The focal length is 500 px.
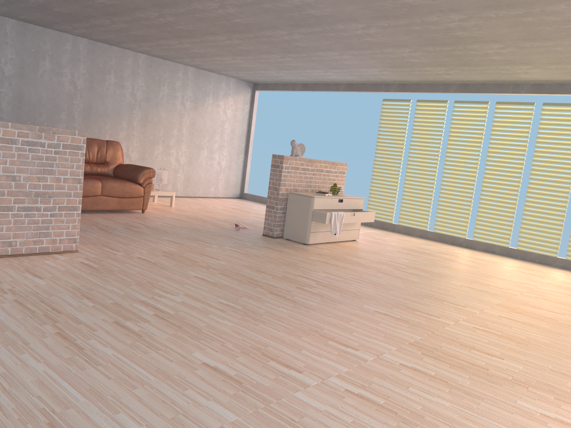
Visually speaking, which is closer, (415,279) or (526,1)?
(526,1)

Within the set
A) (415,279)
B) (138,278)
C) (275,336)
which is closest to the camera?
(275,336)

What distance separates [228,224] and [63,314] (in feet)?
13.7

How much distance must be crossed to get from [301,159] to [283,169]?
0.36m

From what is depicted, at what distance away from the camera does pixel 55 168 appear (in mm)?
4115

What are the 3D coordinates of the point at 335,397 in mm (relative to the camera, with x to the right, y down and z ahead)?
(230, 844, 2289)

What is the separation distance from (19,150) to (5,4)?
334 centimetres

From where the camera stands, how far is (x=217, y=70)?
9.34m

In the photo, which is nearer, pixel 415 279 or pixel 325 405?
pixel 325 405

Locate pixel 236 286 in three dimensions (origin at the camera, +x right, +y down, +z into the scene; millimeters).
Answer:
(-384, 574, 3913)

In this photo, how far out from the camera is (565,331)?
381cm

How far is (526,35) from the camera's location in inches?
186

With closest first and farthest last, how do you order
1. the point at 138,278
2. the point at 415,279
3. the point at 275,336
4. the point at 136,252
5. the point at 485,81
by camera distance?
the point at 275,336, the point at 138,278, the point at 136,252, the point at 415,279, the point at 485,81

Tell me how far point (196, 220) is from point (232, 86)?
409 centimetres

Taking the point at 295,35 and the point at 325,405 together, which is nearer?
the point at 325,405

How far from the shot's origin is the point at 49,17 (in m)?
6.53

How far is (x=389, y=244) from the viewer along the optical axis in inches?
275

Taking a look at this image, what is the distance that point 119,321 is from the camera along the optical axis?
2887 mm

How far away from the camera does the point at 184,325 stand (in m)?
2.95

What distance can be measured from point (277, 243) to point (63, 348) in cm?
369

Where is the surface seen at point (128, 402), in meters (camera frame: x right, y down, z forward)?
(-0.64, 0.77, 2.03)

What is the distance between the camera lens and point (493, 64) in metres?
6.11

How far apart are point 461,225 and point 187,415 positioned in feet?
21.4
